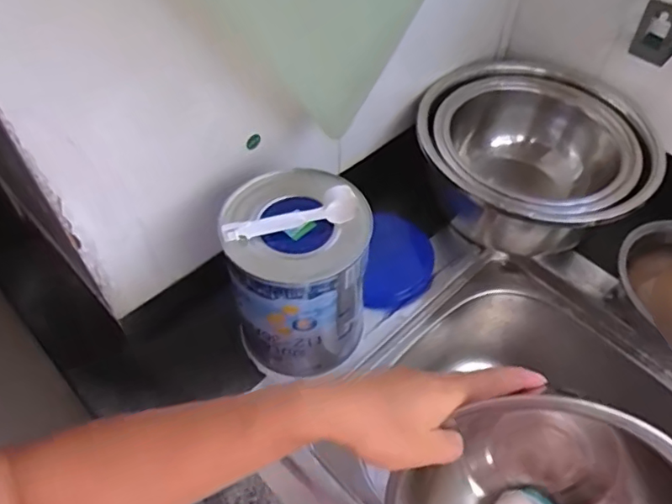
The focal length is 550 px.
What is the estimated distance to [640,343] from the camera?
61.6cm

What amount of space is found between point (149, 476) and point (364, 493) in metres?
0.24

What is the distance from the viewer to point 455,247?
0.68 m

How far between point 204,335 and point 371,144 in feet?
0.95

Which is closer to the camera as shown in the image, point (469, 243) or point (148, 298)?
point (148, 298)

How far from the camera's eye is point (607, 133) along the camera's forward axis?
61.2 centimetres

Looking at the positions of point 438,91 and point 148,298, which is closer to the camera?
point 148,298

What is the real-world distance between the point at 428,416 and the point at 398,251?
12.81 inches

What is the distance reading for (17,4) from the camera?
44.0 centimetres

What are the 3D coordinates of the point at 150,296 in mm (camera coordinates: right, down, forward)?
(-185, 44, 552)

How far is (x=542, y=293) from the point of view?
66.3cm

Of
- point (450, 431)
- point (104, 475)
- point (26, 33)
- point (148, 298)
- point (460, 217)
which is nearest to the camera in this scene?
point (104, 475)

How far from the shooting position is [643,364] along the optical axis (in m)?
0.61

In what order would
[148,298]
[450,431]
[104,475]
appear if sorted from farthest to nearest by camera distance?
[148,298]
[450,431]
[104,475]

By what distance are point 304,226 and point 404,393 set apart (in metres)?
0.17

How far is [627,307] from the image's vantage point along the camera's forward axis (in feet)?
2.04

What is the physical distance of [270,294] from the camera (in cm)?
43.8

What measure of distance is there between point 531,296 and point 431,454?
373 millimetres

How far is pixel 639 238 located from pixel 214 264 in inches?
18.65

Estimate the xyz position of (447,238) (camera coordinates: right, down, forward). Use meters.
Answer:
(0.139, -0.017, 0.690)

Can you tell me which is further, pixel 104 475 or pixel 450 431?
pixel 450 431

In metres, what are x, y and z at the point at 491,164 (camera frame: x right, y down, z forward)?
(0.201, -0.113, 0.716)

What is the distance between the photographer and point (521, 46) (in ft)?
2.45
